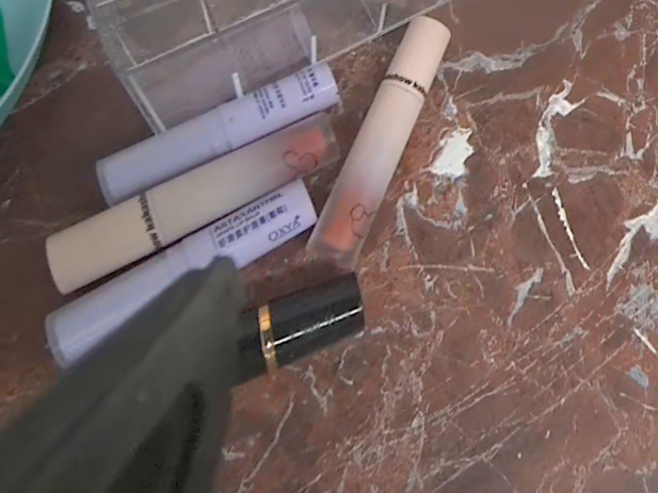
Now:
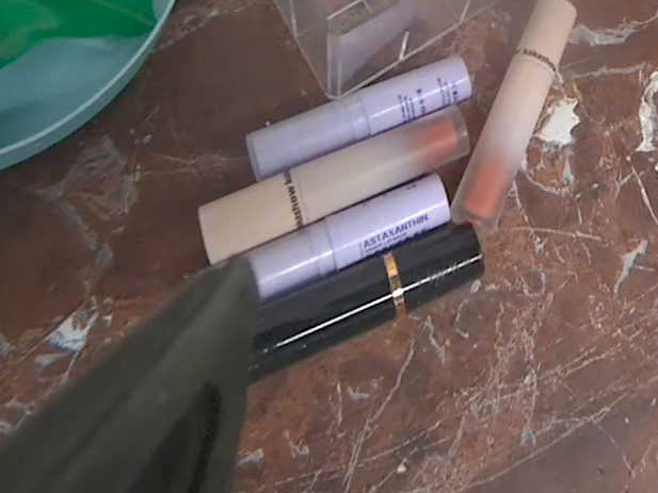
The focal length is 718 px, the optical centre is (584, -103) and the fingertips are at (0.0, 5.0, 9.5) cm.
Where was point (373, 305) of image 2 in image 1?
[244, 360]
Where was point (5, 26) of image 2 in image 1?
out of view
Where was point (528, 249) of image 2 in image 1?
[417, 288]
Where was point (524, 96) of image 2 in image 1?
[387, 122]
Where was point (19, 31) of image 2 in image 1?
out of view
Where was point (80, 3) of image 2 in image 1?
out of view
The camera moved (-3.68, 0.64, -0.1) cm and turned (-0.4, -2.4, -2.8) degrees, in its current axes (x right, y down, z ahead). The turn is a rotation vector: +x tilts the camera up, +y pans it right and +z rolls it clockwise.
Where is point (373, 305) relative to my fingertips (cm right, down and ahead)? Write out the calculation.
Match in image 1: (244, 360)
Lens distortion: small
Without the rotation = (244, 360) rotated by (0.4, 2.4, 2.8) degrees = (260, 328)
Shift in x = 260 - 373 = -113 px
Pixels from centre = 260 - 584 = -324 px
Depth = (focal length × move right - pixels from centre × move ahead) / shift = (718 × (-3.68) - (-324) × (-0.1)) / (-113) = (-2642.24 - 32.4) / (-113) = -2674.64 / (-113) = 23.7 cm
Right of the camera ≈ -6.9 cm
Down from the camera ≈ 12.7 cm
Offset = (right, down, depth) - fingertips = (-6.9, 12.7, 23.7) - (0.0, 5.0, 9.5) = (-6.9, 7.7, 14.2) cm
Would the fingertips close on that exact spot? no
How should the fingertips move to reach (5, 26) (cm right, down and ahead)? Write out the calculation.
Match in image 1: out of view, so can't triangulate
Depth ≈ 24.7 cm
Right of the camera ≈ -19.9 cm
Down from the camera ≈ 4.2 cm
Offset = (right, down, depth) - fingertips = (-19.9, 4.2, 24.7) - (0.0, 5.0, 9.5) = (-19.9, -0.8, 15.2) cm
Would the fingertips close on that exact spot? no
